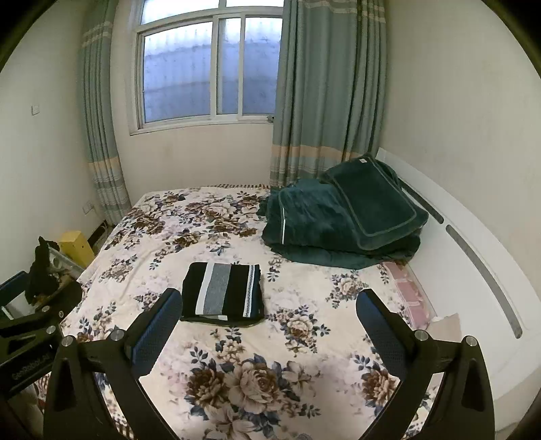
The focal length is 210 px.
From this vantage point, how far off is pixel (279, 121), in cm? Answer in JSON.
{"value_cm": 135.2}
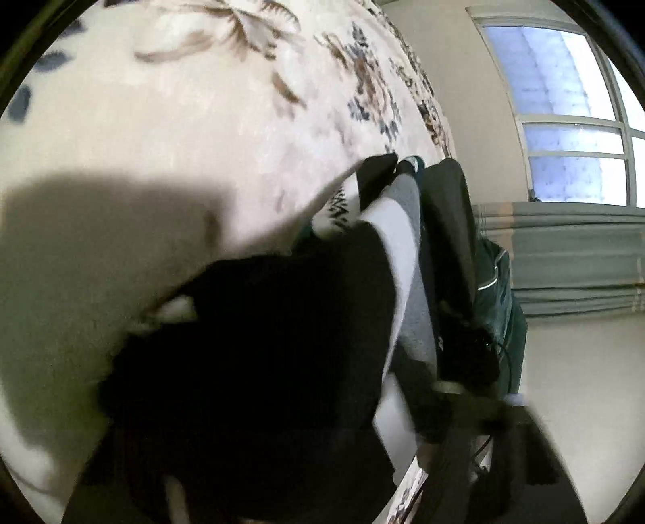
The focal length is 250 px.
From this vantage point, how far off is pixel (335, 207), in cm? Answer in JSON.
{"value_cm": 12.6}
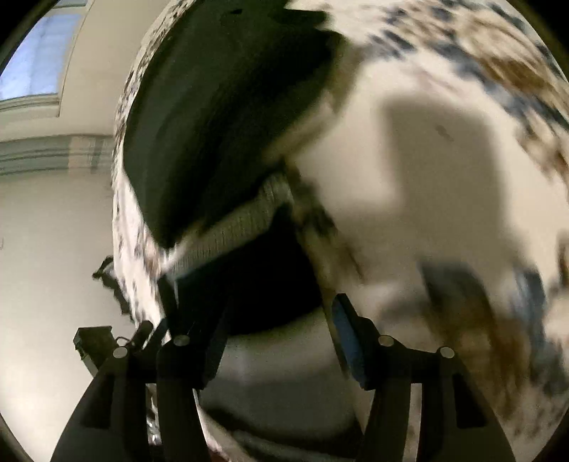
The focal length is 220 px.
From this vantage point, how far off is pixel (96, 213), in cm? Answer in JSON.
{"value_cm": 132.6}
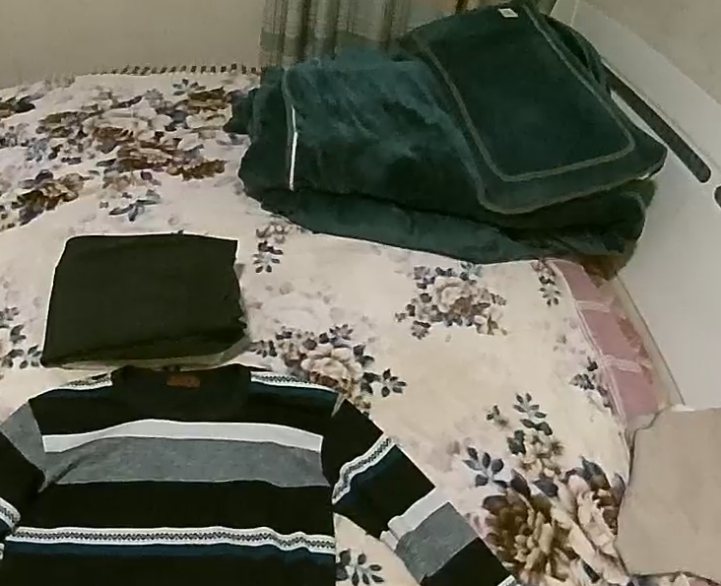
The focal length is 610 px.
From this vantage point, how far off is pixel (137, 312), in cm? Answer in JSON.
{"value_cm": 83.3}
